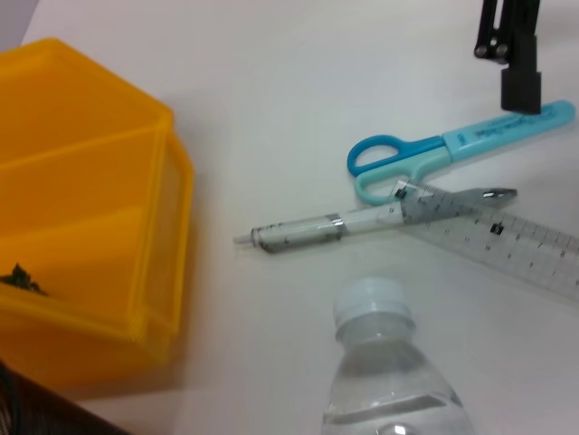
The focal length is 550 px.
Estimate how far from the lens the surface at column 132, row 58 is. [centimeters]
Roughly 46.9 centimeters from the viewpoint.
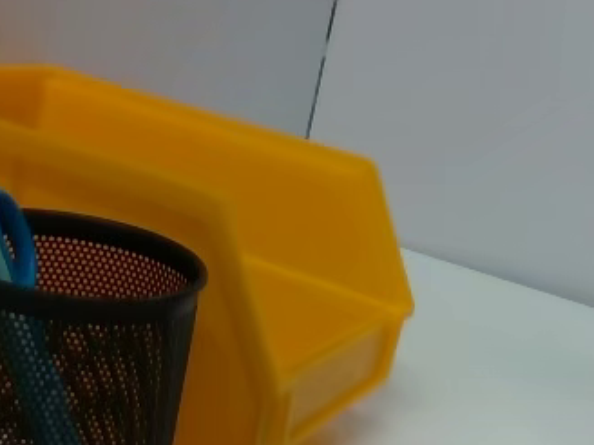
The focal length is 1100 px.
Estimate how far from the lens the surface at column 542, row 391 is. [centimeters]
Roughly 60.3 centimeters from the viewpoint.
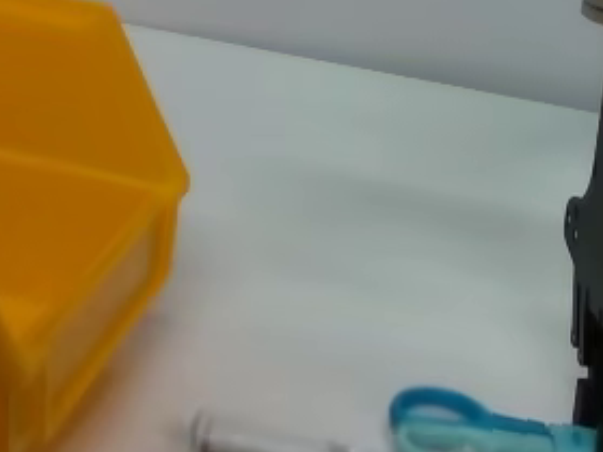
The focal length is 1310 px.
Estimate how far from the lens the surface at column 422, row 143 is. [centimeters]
Roughly 69.7 centimeters from the viewpoint.
